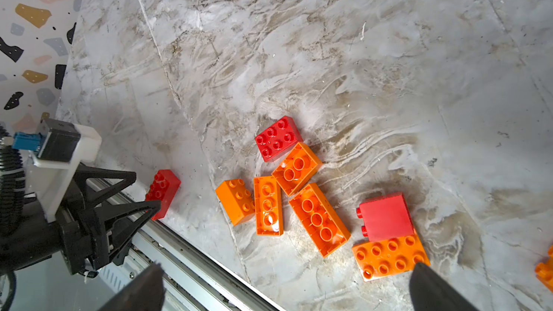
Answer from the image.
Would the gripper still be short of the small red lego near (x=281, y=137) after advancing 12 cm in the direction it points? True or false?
true

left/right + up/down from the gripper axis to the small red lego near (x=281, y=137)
left by 0.4 cm, down by 4.5 cm

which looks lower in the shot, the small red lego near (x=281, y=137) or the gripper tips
the gripper tips

